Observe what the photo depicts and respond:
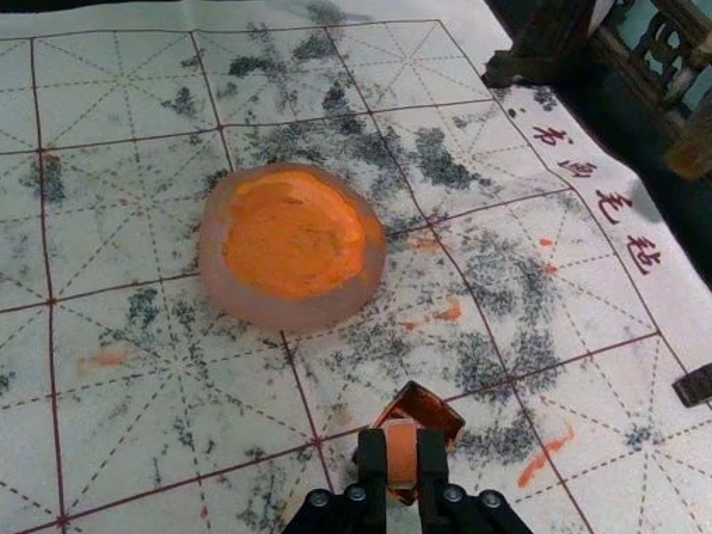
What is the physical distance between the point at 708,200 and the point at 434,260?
0.673 ft

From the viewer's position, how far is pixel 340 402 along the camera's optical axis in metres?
0.249

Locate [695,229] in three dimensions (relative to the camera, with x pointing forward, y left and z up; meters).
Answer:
(0.342, -0.216, 0.024)

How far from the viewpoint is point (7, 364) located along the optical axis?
0.239 m

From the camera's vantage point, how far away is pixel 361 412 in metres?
0.248

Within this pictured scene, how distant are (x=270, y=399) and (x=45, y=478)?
90 mm

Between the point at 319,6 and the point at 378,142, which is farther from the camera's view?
the point at 319,6

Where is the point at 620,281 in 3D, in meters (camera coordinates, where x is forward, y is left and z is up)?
(0.307, -0.150, -0.008)

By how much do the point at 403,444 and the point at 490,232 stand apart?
0.181 m

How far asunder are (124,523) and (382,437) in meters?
0.118

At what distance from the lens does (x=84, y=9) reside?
384mm

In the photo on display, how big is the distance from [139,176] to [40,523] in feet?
0.581

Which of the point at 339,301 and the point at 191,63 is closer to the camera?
the point at 339,301

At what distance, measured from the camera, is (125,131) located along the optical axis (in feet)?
1.073

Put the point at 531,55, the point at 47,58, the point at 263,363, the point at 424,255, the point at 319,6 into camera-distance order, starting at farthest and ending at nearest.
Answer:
1. the point at 319,6
2. the point at 531,55
3. the point at 47,58
4. the point at 424,255
5. the point at 263,363

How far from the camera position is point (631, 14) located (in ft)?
1.355

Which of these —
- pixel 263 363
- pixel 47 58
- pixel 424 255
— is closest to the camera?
pixel 263 363

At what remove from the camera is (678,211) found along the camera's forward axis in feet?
1.149

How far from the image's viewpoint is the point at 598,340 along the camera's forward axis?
0.937ft

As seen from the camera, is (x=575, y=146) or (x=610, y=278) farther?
(x=575, y=146)

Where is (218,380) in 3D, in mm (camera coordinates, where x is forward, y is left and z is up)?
(248, 61, -50)

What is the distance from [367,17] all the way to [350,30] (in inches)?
0.96

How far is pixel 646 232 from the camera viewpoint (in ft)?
1.085
